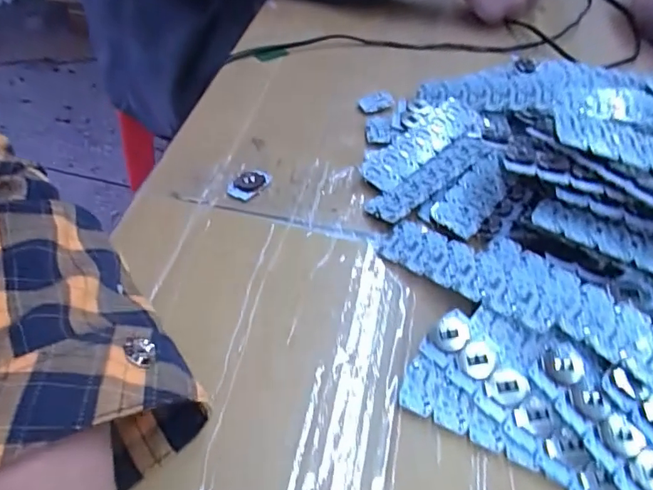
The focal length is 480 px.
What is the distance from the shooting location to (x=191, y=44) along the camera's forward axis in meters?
0.752

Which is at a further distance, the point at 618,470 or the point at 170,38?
the point at 170,38

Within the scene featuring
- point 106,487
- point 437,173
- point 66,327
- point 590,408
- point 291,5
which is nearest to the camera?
point 106,487

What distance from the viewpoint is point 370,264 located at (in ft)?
0.981

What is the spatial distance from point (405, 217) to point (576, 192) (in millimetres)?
98

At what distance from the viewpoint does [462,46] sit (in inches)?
19.03

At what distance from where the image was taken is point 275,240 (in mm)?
307

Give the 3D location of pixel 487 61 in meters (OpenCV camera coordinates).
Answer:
(0.158, -0.181, 0.476)

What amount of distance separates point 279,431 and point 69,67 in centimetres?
181.4

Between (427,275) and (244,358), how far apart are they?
0.114m

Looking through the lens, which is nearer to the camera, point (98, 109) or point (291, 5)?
point (291, 5)

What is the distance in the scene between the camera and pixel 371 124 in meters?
0.380

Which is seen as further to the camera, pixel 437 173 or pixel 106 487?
pixel 437 173

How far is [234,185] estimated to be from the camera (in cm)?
32.9

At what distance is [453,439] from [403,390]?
0.032m

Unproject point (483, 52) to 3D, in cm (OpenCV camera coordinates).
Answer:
(15.6, -19.1, 48.0)

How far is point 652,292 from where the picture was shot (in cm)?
25.1

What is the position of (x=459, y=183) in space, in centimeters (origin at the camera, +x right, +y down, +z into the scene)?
(9.1, -4.2, 32.9)

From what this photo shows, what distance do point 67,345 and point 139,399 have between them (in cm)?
3.5

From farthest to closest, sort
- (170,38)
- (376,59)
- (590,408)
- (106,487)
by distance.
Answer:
(170,38), (376,59), (590,408), (106,487)

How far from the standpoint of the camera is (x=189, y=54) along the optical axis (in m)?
0.768

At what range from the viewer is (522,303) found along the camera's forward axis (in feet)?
0.835

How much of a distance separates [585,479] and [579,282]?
0.315 ft
